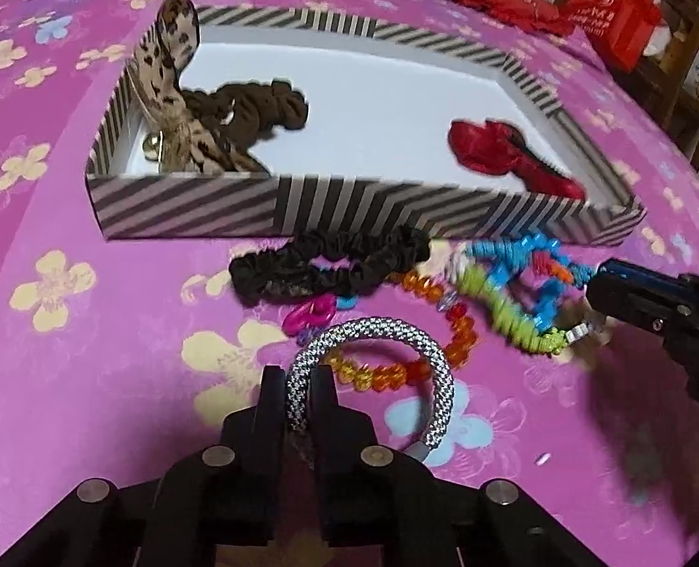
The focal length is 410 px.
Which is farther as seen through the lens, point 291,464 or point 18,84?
point 18,84

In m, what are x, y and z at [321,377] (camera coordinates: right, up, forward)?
(-0.008, -0.027, 0.114)

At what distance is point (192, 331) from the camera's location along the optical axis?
0.14m

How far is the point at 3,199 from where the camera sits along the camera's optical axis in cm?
15.2

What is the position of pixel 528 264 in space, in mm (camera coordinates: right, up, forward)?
(97, 10, 202)

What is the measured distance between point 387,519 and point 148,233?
0.15 meters

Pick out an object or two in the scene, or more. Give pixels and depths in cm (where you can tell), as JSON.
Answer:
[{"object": "striped box", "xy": [193, 213], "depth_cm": 15.3}, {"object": "silver bangle", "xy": [404, 351]}]

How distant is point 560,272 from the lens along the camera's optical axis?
7.63 inches

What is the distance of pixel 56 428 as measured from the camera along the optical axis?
10.7cm

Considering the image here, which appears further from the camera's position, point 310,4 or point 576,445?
point 310,4

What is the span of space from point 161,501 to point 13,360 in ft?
0.36

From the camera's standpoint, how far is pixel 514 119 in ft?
1.05

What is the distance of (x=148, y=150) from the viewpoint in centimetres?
18.0

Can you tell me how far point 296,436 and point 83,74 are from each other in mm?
301

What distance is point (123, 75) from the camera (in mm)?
173

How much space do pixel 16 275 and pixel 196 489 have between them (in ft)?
0.46

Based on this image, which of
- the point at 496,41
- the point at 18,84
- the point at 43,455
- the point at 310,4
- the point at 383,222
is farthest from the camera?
the point at 496,41

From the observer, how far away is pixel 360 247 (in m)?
0.17
